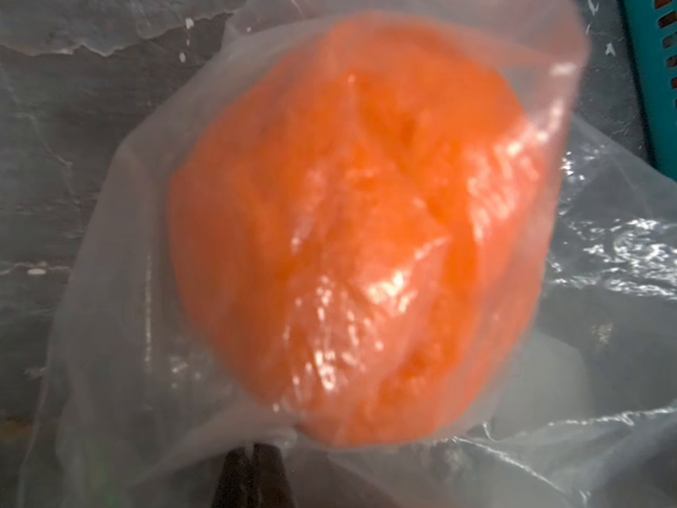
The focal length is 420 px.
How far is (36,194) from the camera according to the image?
0.077m

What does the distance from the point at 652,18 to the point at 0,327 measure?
0.335 metres

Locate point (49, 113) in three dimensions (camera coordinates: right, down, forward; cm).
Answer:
(-6.4, -2.9, 8.0)

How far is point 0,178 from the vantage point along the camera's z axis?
0.241 ft

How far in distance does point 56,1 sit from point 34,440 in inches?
3.56

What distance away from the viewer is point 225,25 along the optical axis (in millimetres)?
110

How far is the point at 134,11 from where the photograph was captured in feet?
0.311

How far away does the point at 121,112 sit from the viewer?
9.0cm

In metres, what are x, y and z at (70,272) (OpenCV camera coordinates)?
(-0.058, 0.004, 0.080)

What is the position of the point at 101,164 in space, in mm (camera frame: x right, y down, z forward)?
(-54, -19, 86)

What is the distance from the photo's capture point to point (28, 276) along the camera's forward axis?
75mm

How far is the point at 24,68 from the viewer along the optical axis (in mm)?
78

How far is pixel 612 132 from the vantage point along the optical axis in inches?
9.68

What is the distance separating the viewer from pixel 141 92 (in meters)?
0.094
